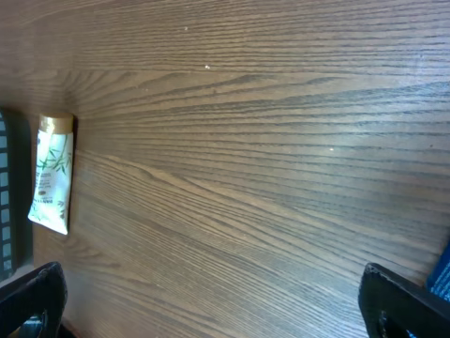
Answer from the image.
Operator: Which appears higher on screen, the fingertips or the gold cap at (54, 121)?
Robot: The gold cap at (54, 121).
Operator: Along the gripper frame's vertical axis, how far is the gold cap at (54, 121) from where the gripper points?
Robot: Down: 5.4 centimeters.
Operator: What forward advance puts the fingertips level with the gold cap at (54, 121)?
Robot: 36.6 centimeters.
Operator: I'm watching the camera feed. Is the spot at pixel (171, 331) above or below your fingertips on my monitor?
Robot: Below.
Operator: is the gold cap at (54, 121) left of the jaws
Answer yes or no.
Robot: Yes.
